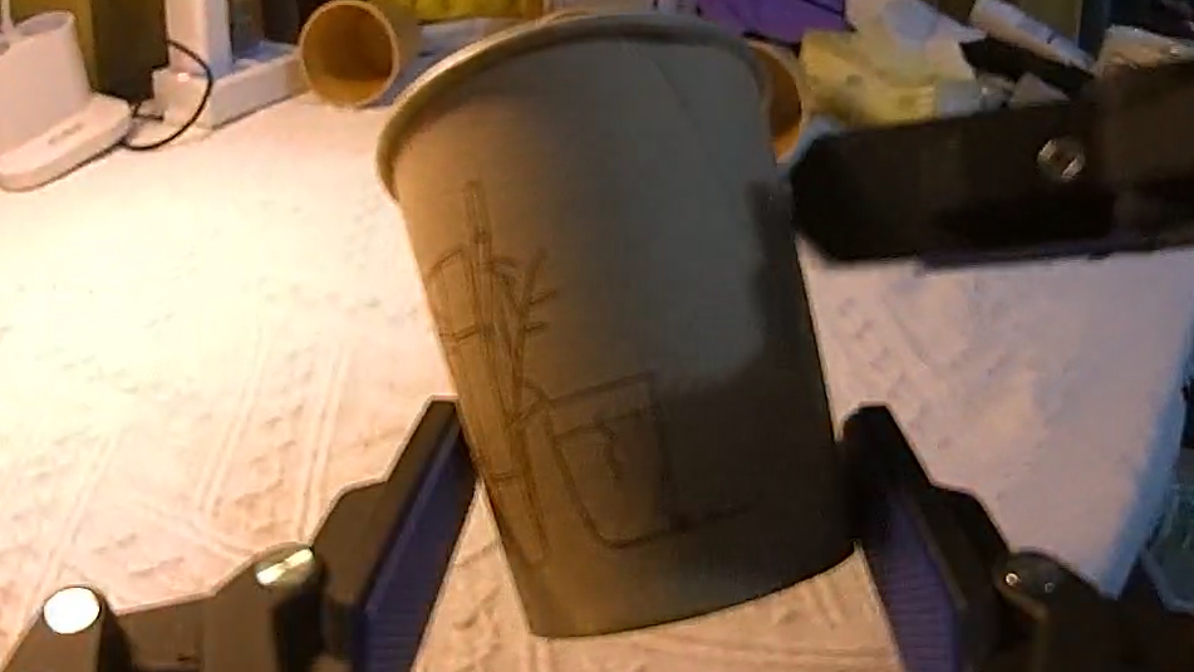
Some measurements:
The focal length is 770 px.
### If the wrist camera were rolled a half turn about its viewing axis before the shot, which side of the brown paper cup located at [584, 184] would the desk lamp appear on, left or right?
right

### Between the power strip and the desk lamp, which has the larger pixel column number, counting from the image's left edge: the power strip or the desk lamp?
the power strip

### Suppose a lens blur is added that grows stronger with distance from the camera. Which of the brown paper cup or the power strip would be less blurred?
the brown paper cup

### If the image were wrongly displayed as its mirror image, which way would one look from the brown paper cup to find the power strip, left or right?
right

### If someone denied that the power strip is nearer the camera than the brown paper cup, would they be right or wrong?
right

